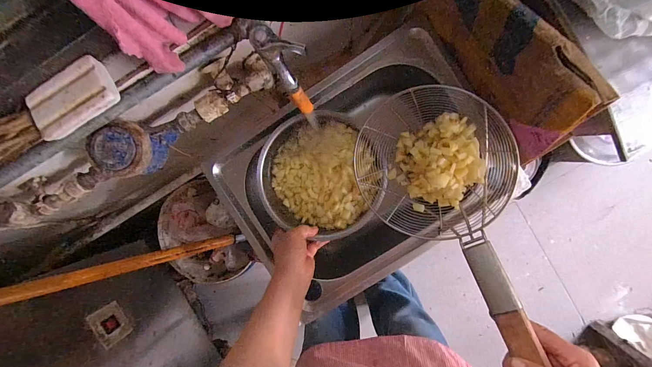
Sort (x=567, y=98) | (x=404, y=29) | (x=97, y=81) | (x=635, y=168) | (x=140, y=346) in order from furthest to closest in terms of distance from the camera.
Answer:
(x=635, y=168) → (x=140, y=346) → (x=404, y=29) → (x=97, y=81) → (x=567, y=98)

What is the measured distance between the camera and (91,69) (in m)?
0.362

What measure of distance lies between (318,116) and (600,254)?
4.345ft

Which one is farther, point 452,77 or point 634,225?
point 634,225

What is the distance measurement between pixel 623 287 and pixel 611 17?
4.496 feet

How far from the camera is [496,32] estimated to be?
0.377 metres

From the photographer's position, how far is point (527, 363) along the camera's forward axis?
1.069 feet

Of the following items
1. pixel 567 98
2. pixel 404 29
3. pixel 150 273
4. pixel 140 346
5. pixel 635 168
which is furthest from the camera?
pixel 635 168

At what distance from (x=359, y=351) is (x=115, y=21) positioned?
680 millimetres

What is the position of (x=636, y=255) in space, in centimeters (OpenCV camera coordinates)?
(121.8, 28.2, 116.7)

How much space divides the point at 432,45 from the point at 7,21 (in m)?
0.559

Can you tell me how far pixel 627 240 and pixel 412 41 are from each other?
4.298 ft

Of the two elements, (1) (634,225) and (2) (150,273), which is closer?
(2) (150,273)

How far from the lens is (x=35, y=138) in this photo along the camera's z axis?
1.257 feet

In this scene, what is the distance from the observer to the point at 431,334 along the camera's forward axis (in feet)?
2.264

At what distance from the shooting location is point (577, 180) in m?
1.134

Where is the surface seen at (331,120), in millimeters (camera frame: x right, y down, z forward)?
(10, -110, 525)

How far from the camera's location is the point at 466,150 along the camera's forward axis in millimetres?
406

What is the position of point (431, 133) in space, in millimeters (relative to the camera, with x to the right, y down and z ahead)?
(153, -73, 432)

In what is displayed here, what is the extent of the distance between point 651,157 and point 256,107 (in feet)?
4.710

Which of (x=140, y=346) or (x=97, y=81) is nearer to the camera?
(x=97, y=81)

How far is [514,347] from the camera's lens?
0.342 metres

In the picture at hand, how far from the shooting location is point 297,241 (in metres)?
0.486
